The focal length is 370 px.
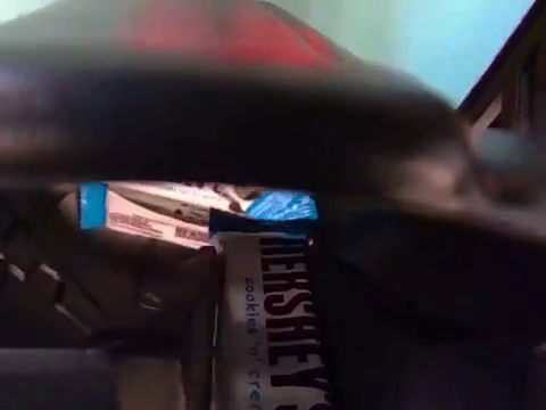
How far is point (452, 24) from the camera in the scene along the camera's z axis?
0.16m

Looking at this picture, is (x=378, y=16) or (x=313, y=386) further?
(x=378, y=16)

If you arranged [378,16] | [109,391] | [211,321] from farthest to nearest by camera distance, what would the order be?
1. [378,16]
2. [211,321]
3. [109,391]

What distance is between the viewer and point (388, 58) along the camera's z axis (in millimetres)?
164

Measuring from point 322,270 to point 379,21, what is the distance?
0.368 feet

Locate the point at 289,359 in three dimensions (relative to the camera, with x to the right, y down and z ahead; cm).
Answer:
(0.3, 3.3, 7.9)

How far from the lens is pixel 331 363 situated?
0.08 meters

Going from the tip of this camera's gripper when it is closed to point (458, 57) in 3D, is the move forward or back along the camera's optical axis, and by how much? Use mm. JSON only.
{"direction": "forward", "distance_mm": 59}

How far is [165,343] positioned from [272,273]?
0.141ft

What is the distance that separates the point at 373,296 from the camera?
0.08 meters

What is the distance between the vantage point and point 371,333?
71 millimetres

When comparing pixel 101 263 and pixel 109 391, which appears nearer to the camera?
pixel 109 391

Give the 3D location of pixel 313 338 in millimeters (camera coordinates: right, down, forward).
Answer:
(9, 30, 83)

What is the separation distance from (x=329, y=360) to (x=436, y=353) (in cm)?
2.9

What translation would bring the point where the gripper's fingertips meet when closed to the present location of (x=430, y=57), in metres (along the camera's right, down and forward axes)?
(0.069, -0.083, 0.058)

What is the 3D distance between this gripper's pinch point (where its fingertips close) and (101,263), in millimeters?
98

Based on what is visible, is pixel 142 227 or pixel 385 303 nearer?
pixel 385 303

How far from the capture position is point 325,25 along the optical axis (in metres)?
0.15

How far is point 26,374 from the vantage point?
0.03 m

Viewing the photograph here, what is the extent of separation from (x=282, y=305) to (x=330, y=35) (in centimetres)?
11.5

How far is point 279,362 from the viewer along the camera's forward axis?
7.8 centimetres

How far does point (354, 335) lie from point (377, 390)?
0.01m

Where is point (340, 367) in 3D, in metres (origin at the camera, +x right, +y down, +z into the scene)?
(0.015, 0.036, 0.083)

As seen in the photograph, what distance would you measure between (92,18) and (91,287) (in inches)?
4.47

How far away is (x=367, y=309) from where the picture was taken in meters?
0.07

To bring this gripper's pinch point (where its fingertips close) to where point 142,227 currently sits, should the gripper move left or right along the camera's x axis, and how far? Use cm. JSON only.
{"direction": "left", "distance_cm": 6.0}

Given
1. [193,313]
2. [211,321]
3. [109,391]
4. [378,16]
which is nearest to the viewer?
[109,391]
